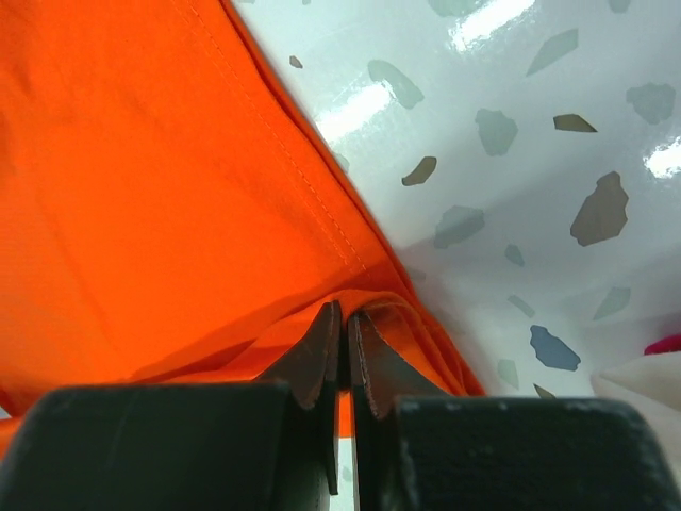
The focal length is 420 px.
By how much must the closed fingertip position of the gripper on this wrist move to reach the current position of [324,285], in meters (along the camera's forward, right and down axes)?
(0.025, -0.009, -0.008)

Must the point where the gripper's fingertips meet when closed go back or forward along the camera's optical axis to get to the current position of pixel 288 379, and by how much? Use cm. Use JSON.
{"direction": "back", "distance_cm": 6.9}

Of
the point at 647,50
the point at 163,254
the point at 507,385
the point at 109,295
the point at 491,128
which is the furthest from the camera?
the point at 109,295

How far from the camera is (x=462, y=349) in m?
0.164

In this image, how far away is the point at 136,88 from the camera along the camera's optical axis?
167 mm

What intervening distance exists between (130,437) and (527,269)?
0.129m

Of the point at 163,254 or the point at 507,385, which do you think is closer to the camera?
the point at 507,385

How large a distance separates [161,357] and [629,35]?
282 mm

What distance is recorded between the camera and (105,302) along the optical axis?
0.884 ft

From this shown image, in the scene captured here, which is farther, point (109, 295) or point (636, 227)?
point (109, 295)

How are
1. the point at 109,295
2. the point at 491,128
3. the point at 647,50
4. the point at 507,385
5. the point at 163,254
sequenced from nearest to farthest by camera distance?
1. the point at 647,50
2. the point at 491,128
3. the point at 507,385
4. the point at 163,254
5. the point at 109,295

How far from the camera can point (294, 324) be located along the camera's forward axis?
0.629ft

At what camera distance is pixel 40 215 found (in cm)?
24.9

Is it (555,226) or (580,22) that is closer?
(580,22)

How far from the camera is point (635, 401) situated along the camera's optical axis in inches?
4.13

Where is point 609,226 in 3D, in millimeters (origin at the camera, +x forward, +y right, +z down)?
(119, 75, -10)

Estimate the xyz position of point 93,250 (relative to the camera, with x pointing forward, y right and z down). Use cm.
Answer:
(24.5, -15.1, -0.7)

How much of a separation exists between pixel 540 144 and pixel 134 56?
0.492ft

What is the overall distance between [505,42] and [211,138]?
0.110 metres

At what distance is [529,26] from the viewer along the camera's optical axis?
10.4cm

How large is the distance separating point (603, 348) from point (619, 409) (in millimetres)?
124

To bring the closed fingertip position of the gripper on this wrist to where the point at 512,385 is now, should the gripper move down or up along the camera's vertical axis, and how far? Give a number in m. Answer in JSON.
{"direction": "down", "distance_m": 0.030}

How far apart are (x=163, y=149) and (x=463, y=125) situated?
4.96 inches

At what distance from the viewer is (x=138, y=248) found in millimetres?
223

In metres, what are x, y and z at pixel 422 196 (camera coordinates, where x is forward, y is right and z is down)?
(0.139, 0.025, -0.022)

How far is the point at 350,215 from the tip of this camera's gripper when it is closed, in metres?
0.035

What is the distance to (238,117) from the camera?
0.501 ft
